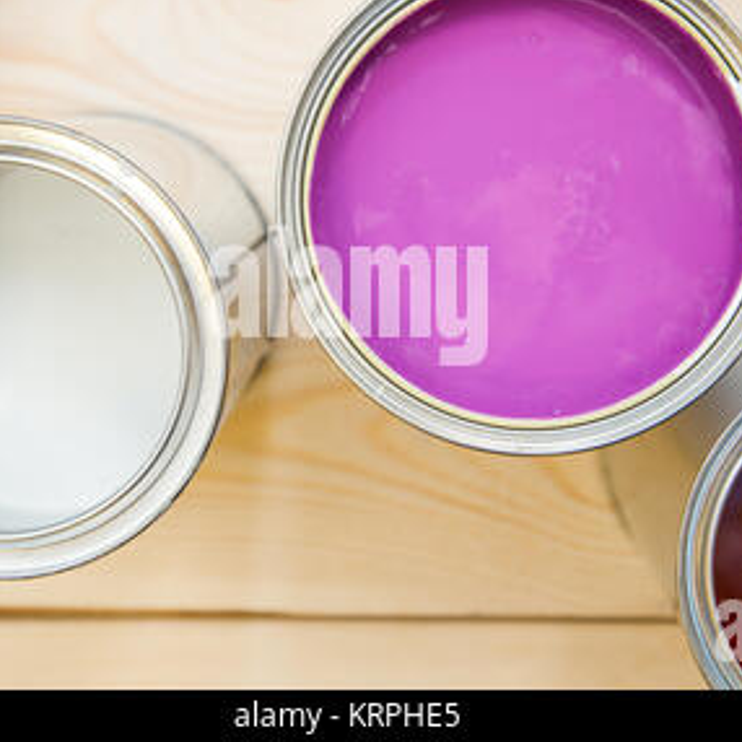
Is the paint can at 527,180's width under 300 millimetres?
A) Yes
B) No
A
Tell me how far into the scene the paint can at 527,180 sits, measured from the camera.
A) 338 millimetres
B) 483 millimetres
C) 166 millimetres
D) 237 millimetres
A
